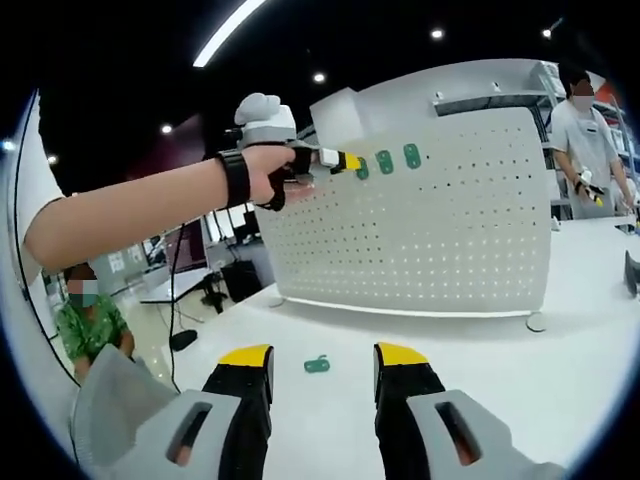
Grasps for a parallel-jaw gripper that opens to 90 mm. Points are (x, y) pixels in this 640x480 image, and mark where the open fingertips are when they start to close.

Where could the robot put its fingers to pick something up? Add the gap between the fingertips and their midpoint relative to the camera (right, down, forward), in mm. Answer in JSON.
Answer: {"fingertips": [[298, 371], [337, 366]], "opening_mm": 70, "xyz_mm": [-10, 208, 320]}

